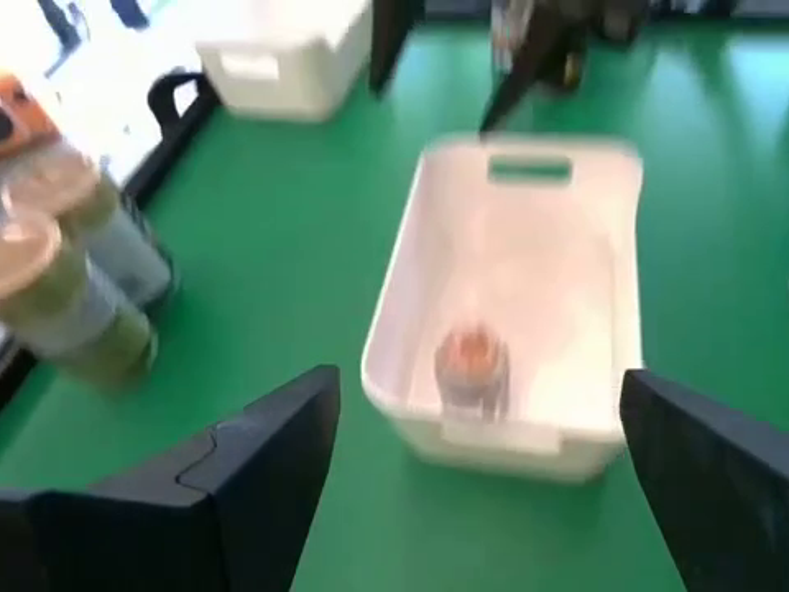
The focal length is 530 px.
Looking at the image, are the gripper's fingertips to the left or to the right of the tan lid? Right.
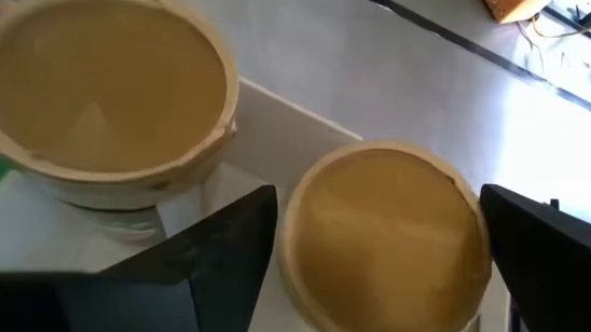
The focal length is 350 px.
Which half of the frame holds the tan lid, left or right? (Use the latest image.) Right.
